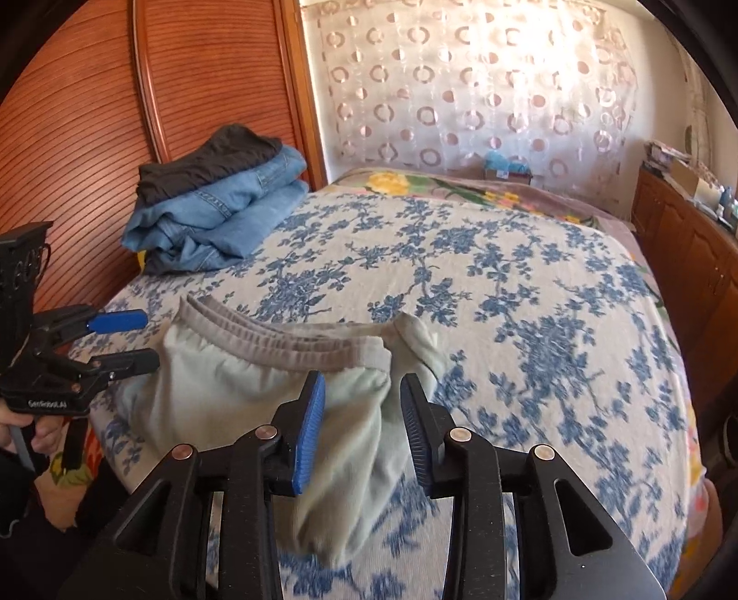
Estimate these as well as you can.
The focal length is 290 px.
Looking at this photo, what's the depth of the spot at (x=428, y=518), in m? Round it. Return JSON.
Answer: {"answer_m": 0.11}
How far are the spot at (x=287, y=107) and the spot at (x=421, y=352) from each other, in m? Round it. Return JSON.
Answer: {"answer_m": 1.34}
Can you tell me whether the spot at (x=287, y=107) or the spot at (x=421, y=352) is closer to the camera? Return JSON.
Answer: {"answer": "spot at (x=421, y=352)"}
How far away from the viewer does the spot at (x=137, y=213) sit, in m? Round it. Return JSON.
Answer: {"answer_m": 0.26}
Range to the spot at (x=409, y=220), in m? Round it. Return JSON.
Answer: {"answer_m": 0.35}
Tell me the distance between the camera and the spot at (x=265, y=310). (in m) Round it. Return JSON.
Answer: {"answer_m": 0.24}
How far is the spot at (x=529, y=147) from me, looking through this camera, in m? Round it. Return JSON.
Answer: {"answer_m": 1.49}
